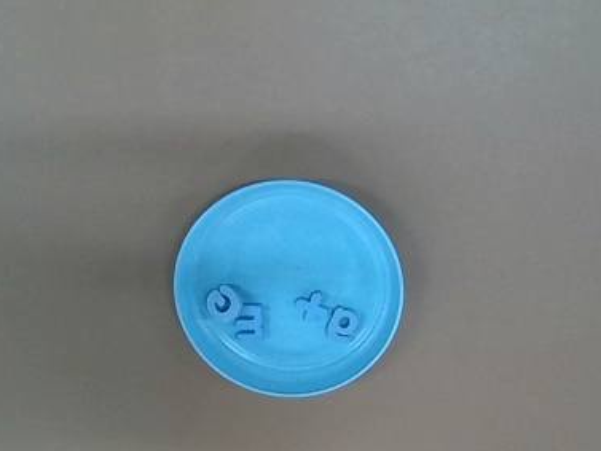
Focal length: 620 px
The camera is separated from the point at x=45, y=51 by 53 cm.
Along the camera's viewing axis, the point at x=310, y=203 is 53 cm out.
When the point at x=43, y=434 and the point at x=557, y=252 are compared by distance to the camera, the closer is the point at x=557, y=252.
